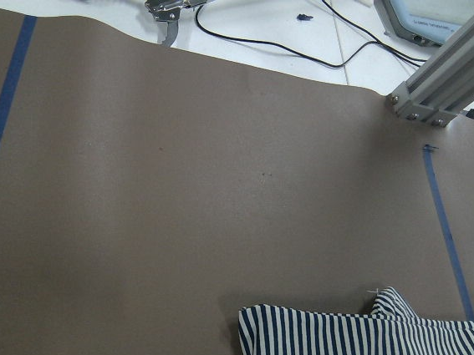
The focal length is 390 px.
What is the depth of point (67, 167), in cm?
28.8
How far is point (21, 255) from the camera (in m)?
0.253
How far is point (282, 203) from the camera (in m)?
0.330
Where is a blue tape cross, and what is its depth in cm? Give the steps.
Pixel: (427, 149)
Edge pixels: (428, 145), (467, 318)
Size in pixels = sqrt((467 - 428)^2 + (318 - 145)^2) = 177 px
Real size ≈ 18.1 cm
Distance = focal length * real size / size in pixels = 390 * 18.1 / 177 = 39.9 cm
